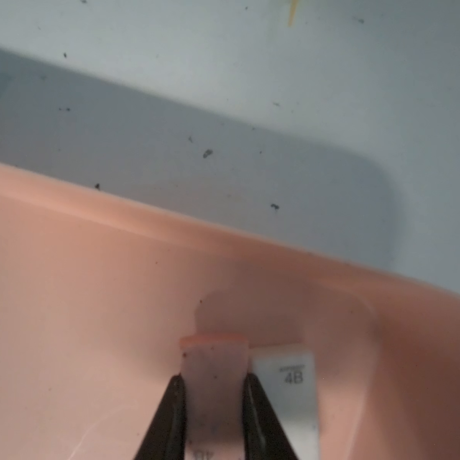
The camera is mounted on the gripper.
Horizontally speaking, is the white eraser at (x=282, y=366) right of the tool tip? Yes or no? Answer: yes
Determine the vertical component, in the gripper camera image, of the pink eraser at (x=213, y=353)'s offset from the gripper's pointing line. Answer: up 1.4cm
